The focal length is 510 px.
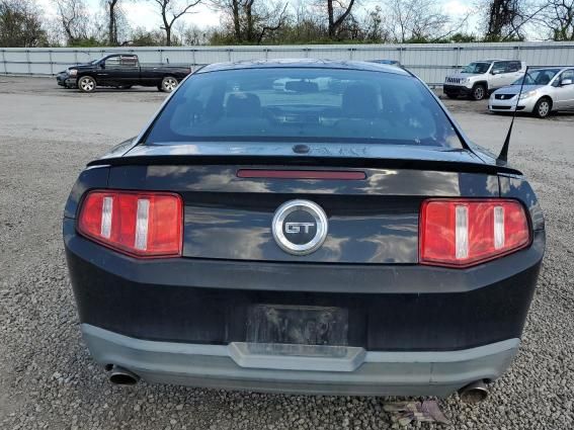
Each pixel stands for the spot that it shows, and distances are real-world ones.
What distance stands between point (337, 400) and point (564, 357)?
1.38 meters

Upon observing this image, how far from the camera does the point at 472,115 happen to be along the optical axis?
1668 cm

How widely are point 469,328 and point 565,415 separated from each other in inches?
38.9

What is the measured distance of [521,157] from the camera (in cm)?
917

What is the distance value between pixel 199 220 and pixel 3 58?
155 ft

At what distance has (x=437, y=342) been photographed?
1831mm

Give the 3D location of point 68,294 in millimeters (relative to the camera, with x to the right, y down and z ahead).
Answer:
(-1541, 564, 3556)

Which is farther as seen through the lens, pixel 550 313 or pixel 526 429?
pixel 550 313

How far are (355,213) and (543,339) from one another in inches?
76.8

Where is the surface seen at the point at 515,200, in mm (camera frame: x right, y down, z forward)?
(863, -53, 1923)

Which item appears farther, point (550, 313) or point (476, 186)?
point (550, 313)

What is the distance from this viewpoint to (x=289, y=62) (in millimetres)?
3358

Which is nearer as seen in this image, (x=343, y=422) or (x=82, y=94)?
(x=343, y=422)

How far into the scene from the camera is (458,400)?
2497mm

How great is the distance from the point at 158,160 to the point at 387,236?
0.89m

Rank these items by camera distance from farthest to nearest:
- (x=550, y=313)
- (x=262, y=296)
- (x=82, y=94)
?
(x=82, y=94) → (x=550, y=313) → (x=262, y=296)

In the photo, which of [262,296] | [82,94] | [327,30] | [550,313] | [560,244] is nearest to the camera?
[262,296]

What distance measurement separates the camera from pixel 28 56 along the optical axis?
1590 inches

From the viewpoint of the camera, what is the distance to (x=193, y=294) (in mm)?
1819

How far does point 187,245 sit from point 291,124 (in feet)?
3.35

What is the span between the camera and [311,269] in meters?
1.79

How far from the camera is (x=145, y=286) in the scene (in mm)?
1839

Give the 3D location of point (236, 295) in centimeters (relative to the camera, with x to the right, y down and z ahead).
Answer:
(-18, 29, 180)
